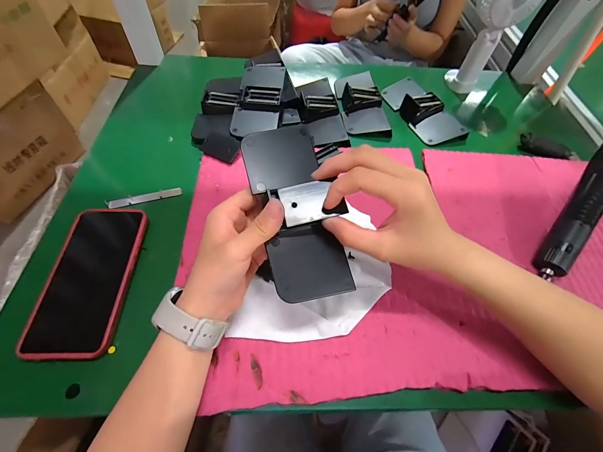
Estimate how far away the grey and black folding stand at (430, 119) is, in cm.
49.6
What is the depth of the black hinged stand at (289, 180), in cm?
25.6
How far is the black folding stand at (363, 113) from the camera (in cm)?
49.4
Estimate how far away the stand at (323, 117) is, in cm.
47.4
